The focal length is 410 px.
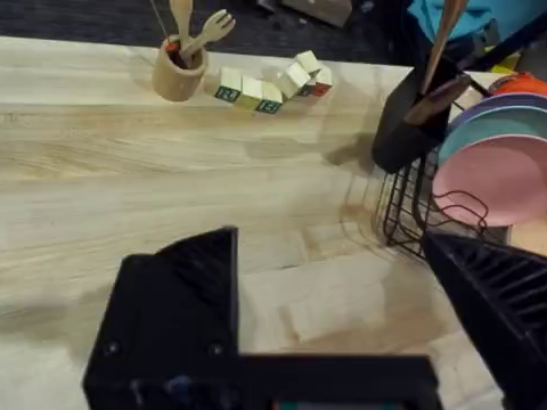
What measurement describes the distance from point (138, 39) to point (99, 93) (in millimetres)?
1190

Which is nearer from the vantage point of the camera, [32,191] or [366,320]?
[32,191]

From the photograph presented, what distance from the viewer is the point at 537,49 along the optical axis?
1997mm

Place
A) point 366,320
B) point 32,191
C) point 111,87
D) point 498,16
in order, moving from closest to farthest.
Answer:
point 32,191 → point 111,87 → point 366,320 → point 498,16

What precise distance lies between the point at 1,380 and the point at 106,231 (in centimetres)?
16.7

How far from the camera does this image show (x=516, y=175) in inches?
25.00

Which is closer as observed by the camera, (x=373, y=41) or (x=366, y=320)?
(x=366, y=320)

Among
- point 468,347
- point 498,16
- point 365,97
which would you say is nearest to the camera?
point 468,347

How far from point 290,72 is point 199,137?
5.90 inches

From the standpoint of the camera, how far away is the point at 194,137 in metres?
0.53

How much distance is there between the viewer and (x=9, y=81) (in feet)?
1.46

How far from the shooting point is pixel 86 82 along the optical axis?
1.596 feet

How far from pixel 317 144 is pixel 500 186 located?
0.28 metres

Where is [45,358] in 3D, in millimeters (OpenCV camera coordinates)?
(-215, 144, 372)

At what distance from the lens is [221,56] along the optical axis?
59.9 cm

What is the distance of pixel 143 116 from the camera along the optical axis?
0.51 m

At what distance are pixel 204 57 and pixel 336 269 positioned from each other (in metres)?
0.32

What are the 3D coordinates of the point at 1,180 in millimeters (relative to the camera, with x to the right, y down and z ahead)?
(-280, -25, 406)

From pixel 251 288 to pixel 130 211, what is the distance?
168mm

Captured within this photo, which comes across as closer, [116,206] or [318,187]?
[116,206]

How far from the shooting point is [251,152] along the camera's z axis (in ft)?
1.84

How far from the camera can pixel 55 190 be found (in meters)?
0.43

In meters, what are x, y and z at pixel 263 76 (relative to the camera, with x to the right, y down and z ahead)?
(-0.015, -0.189, 0.616)
